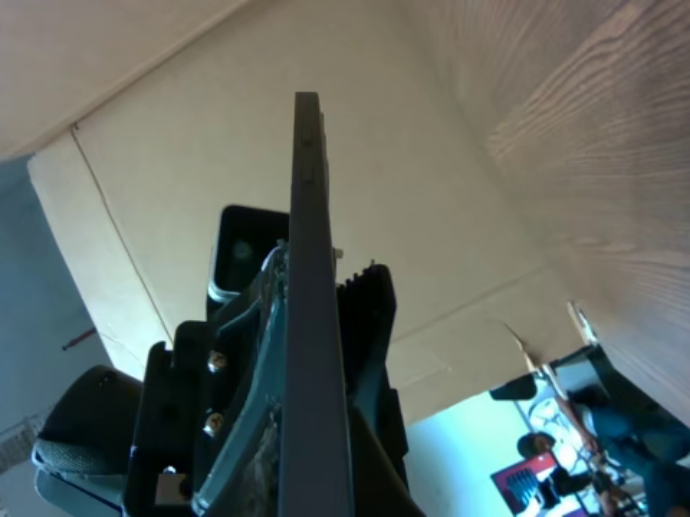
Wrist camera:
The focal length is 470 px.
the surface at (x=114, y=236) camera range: 88.0 centimetres.
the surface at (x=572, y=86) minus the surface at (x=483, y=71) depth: -17.7 centimetres.
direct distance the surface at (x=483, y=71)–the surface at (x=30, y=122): 72.4 centimetres.
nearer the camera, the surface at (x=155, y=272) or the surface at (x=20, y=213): The surface at (x=155, y=272).
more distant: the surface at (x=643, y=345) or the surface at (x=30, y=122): The surface at (x=30, y=122).
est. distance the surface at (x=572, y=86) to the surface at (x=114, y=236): 81.7 centimetres.
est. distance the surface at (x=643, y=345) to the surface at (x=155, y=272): 78.1 centimetres.
